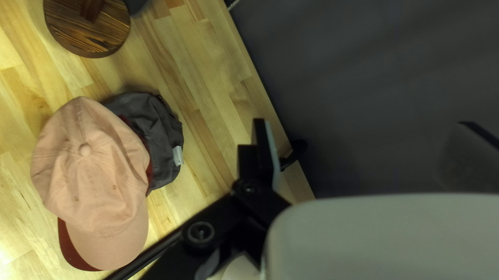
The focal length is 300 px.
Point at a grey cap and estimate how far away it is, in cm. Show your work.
Pixel: (154, 124)
Endpoints: (131, 91), (175, 178)
Span in pixels = √((175 - 131)² + (178 - 91)²) = 97 px
Real span ≈ 18.7 cm
Distance from the camera = focal length · real span / span in pixels = 300 · 18.7 / 97 = 57.8 cm
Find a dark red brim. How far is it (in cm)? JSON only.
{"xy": [69, 247], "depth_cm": 49.5}
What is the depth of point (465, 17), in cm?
42.6
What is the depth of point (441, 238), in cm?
6.6
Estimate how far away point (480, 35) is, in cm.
42.2
